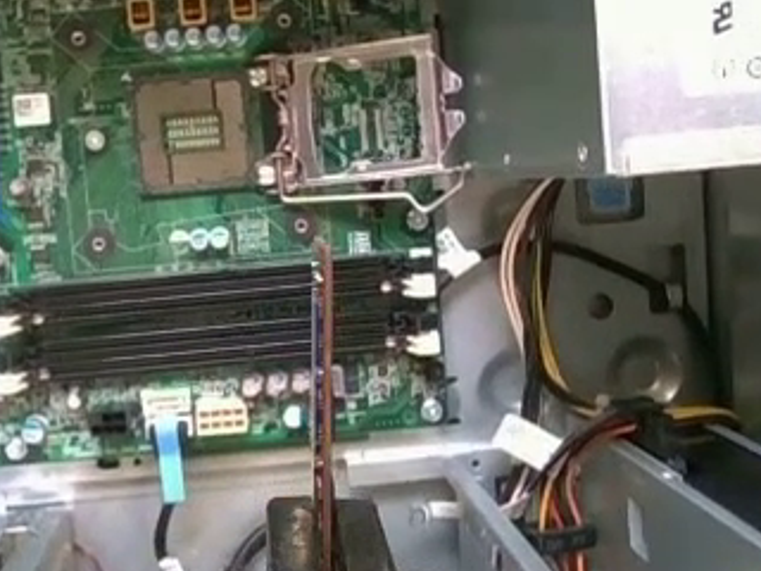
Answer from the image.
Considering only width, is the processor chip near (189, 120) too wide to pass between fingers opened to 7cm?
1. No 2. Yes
1. No

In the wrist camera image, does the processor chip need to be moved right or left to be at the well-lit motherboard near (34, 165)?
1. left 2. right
1. left

